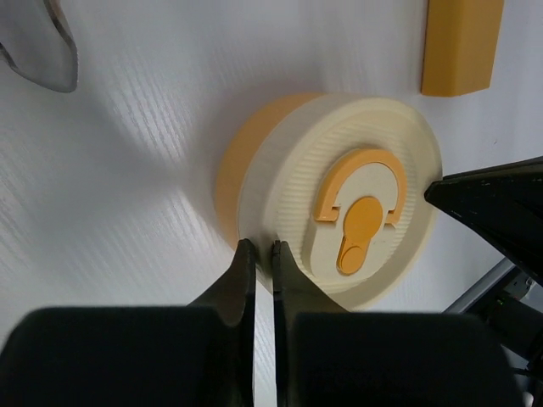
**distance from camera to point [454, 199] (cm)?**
roughly 17.3 cm

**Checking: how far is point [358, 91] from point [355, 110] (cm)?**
roughly 8.5 cm

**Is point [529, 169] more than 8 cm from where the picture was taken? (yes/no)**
yes

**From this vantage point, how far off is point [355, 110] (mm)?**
roughly 143 mm

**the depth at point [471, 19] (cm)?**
roughly 21.3 cm

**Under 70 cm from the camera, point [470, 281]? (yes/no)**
yes

